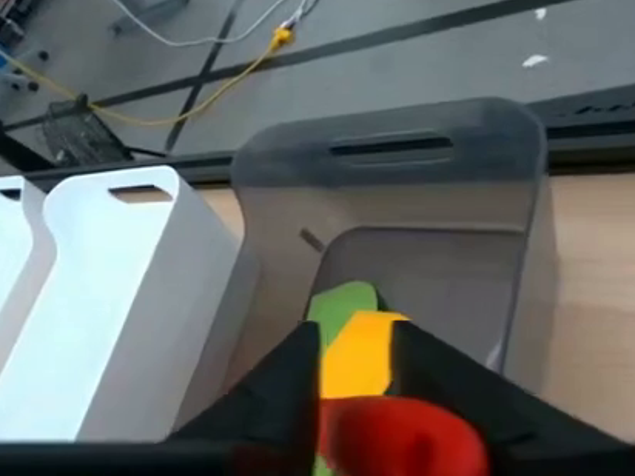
Which lies at a shorter distance from the camera: the point at 324,145 or the point at 435,358?
the point at 435,358

depth from camera for the point at 282,45
around 2.14 m

Estimate the distance from the camera to the point at 113,45.
around 3.24 m

